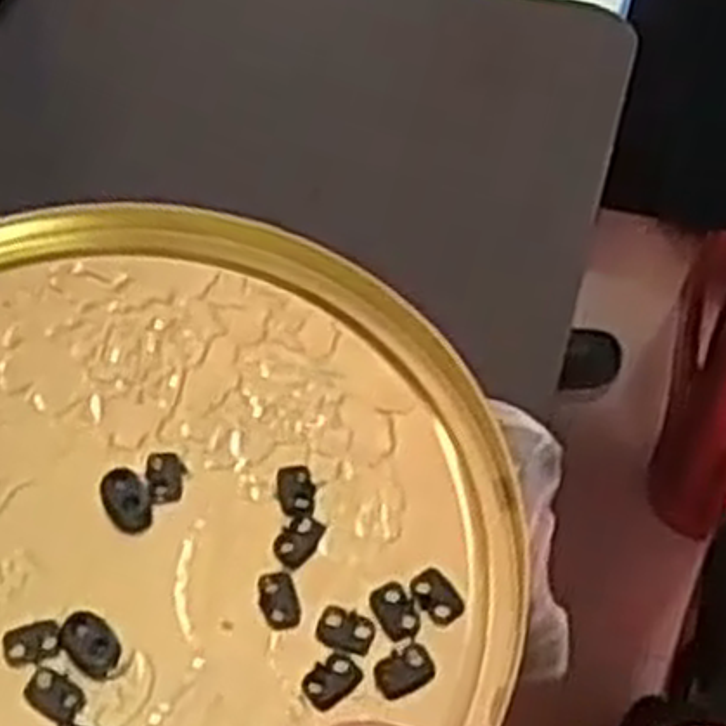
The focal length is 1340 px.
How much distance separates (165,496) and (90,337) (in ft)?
0.254

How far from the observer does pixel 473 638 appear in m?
0.435

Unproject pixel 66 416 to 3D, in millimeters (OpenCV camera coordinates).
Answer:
(-108, 19, 488)

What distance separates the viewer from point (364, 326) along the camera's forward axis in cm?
51.0

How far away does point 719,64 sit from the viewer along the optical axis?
2.801ft

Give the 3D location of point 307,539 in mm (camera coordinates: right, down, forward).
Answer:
(-19, 58, 456)

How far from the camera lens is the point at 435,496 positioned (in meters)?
0.465

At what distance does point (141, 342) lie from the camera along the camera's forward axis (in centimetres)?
50.8

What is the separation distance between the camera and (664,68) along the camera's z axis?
0.861m

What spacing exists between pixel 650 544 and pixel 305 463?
86.4 cm

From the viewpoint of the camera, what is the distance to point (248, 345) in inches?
19.90

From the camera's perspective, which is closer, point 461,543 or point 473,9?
point 461,543

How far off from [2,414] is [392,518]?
0.148m

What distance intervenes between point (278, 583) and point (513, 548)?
0.079 metres

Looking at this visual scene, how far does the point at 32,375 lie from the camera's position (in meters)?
0.498

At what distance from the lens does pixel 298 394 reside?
492 millimetres

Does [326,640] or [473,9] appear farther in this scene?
[473,9]

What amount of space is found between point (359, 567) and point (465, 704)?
0.181 ft

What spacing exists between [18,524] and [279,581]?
9.3 cm

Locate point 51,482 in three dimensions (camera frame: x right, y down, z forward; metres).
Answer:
(-0.109, 0.041, 0.471)
